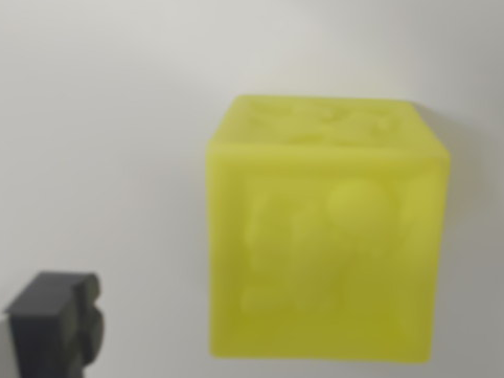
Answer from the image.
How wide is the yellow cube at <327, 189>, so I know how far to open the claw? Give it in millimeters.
Maybe 53 mm.

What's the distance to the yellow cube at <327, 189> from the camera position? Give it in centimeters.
12.0 cm, roughly.

